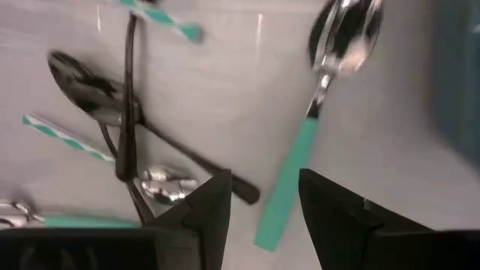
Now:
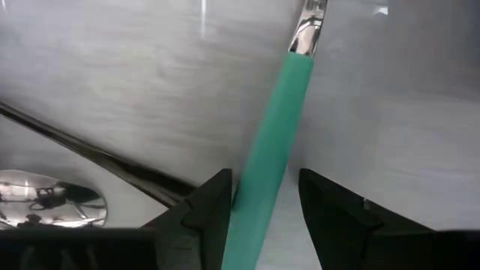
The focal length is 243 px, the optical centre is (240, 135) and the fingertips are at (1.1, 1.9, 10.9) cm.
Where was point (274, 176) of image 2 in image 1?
[292, 180]
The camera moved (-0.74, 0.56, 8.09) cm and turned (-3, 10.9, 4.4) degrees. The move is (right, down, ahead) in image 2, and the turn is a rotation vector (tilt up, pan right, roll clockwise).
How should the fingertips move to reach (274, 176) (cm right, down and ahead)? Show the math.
Match in image 1: (292, 180)
Lens distortion: small
Corrected for the turn = (292, 180) rotated by (3, -10.9, -4.4) degrees = (248, 164)
Parallax in x = 248 - 274 = -26 px
Pixels from centre = 248 - 240 = 8 px
Depth = (focal length * move right - pixels from centre * move ahead) / parallax = (243 * (-0.74) - 8 * 8.09) / (-26) = (-179.82 - 64.72) / (-26) = -244.54 / (-26) = 9.4 cm
Right of the camera = (x - centre x) * depth / focal length = (274 - 240) * 9.4 / 243 = 1.3 cm
Down from the camera = (y - centre y) * depth / focal length = (176 - 135) * 9.4 / 243 = 1.6 cm
From the fingertips = (right, down, depth) - fingertips = (1.3, 1.6, 9.4) - (1.1, 1.9, 10.9) = (0.2, -0.3, -1.5) cm
Is that point where the fingertips would close? yes
